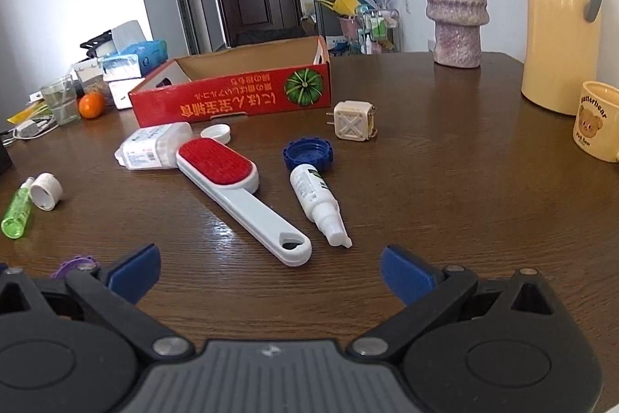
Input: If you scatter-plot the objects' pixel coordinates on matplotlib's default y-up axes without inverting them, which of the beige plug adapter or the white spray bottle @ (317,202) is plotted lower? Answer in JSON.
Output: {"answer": "the beige plug adapter"}
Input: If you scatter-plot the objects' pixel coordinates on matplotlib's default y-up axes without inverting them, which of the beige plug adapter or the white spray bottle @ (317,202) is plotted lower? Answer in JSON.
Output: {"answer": "the beige plug adapter"}
